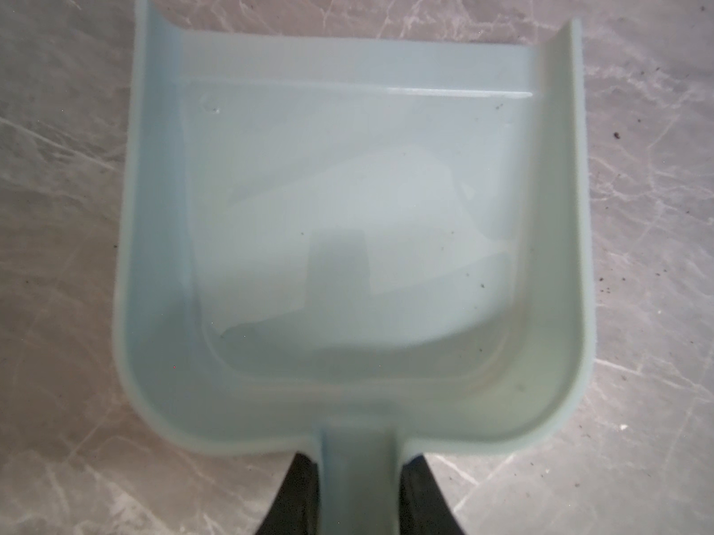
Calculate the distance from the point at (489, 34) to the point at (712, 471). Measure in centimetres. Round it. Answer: About 19 cm, straight-line.
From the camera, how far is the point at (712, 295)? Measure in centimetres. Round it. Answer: That's 12 cm.
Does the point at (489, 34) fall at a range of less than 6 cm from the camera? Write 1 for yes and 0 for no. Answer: 0
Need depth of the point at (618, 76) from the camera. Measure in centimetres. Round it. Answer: Roughly 12 cm from the viewpoint.
